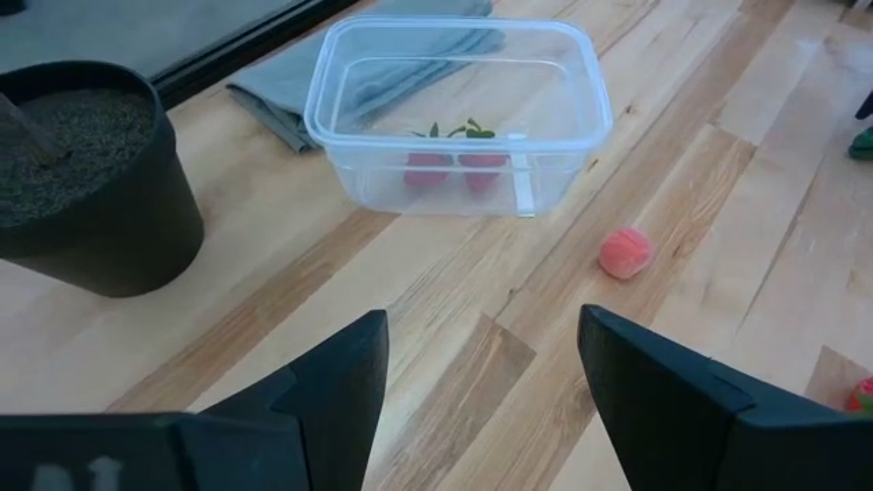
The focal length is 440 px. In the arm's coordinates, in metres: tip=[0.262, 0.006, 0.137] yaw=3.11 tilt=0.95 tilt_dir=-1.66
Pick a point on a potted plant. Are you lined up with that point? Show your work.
Potted plant: pixel (89, 177)
Going straight down, the gripper lands at: (441, 445)
Error right in the image ≈ -0.187 m
Error up in the image ≈ 0.112 m
Image right, in the arm's axes = (cos(yaw), sin(yaw)) = (cos(3.11), sin(3.11)) = (-1.000, 0.032)
Image up, in the arm's axes = (-sin(yaw), cos(yaw)) = (-0.032, -1.000)
Move = error right × image right + error up × image up = -0.187 × (-1.000, 0.032) + 0.112 × (-0.032, -1.000) = (0.183, -0.118) m
Target = tip + move = (0.262, 0.006) + (0.183, -0.118) = (0.445, -0.112) m
Length of the move = √(0.183² + (-0.118)²) = 0.218 m
Lined up (within 0.02 m)? 0.218 ≥ 0.02, so no
